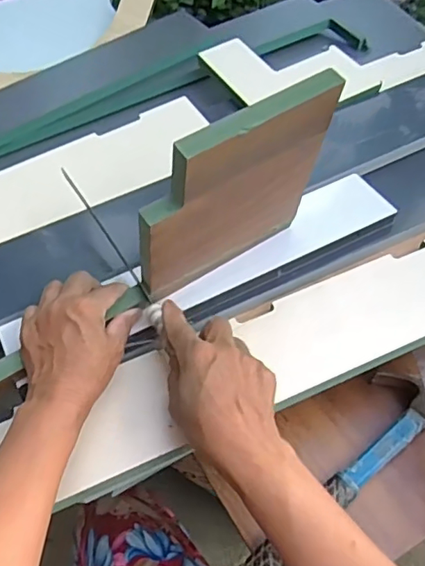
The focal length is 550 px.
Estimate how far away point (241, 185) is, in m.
0.427
